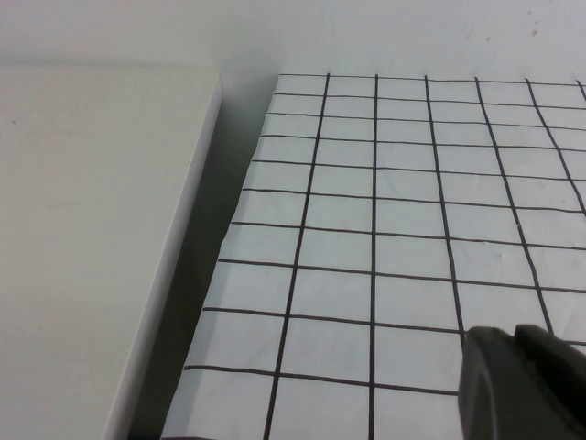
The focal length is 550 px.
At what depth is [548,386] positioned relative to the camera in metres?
0.087

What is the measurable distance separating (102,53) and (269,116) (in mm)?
198

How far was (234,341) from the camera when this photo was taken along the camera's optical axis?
1.004 ft

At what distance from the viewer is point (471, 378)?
4.20 inches

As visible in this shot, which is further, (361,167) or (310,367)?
(361,167)

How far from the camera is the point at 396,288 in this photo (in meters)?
0.336

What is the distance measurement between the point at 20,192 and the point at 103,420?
0.217 meters

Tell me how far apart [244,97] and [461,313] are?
34.1cm

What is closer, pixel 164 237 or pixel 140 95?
pixel 164 237

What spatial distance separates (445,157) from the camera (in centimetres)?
43.6

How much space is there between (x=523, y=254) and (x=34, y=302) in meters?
0.303

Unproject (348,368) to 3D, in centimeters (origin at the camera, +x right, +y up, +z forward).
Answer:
(3.1, -7.5, 29.4)

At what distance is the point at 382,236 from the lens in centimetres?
37.1

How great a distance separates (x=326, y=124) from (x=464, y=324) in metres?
0.228

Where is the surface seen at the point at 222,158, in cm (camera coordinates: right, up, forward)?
(-7.6, 7.8, 61.9)

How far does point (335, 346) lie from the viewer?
0.997ft

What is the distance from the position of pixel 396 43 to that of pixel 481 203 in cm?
20.0

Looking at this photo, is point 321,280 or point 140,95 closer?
point 321,280

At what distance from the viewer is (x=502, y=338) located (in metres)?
0.103

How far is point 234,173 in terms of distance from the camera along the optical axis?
63.1 centimetres

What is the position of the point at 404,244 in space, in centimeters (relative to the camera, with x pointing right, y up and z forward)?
(7.6, -1.1, 36.4)
